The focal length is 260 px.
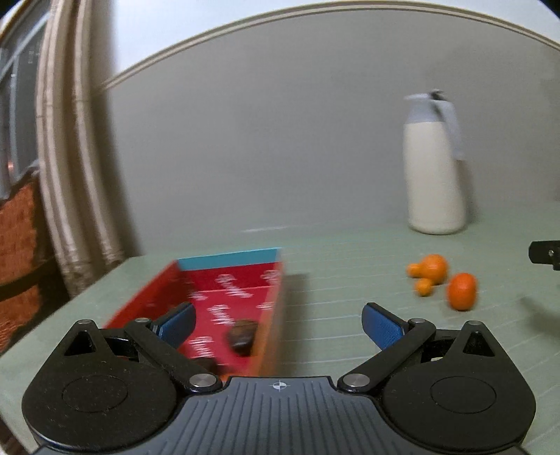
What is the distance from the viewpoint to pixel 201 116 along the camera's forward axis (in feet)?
1.859

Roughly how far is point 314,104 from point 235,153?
0.214 meters

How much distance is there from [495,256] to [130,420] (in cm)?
45.9

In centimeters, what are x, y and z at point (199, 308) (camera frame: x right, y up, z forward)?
(-11.1, -9.1, 34.3)

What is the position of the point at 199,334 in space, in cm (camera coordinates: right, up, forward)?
(-9.3, -10.8, 28.4)

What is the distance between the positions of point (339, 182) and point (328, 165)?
0.045 meters

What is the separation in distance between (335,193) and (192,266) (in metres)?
0.351

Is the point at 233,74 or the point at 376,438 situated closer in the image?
the point at 376,438

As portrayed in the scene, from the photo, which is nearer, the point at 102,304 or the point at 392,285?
the point at 392,285

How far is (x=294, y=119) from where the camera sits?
53.6 cm

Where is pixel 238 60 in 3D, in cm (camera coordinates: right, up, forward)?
(-9.8, 42.9, 50.9)

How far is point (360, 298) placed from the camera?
12.14 inches

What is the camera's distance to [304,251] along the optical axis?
49.0 cm

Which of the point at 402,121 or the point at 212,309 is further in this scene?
the point at 402,121

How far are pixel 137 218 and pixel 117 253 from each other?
0.122 metres

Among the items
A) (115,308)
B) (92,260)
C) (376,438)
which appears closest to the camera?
(376,438)

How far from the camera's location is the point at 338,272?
0.382m

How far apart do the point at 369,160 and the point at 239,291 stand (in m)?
0.394

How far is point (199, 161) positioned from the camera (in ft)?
1.980

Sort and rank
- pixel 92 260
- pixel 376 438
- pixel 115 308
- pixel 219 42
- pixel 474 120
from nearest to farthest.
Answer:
1. pixel 376 438
2. pixel 115 308
3. pixel 474 120
4. pixel 219 42
5. pixel 92 260

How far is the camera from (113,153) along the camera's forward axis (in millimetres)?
634

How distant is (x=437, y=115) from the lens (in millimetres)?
361

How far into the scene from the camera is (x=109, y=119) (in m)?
0.604
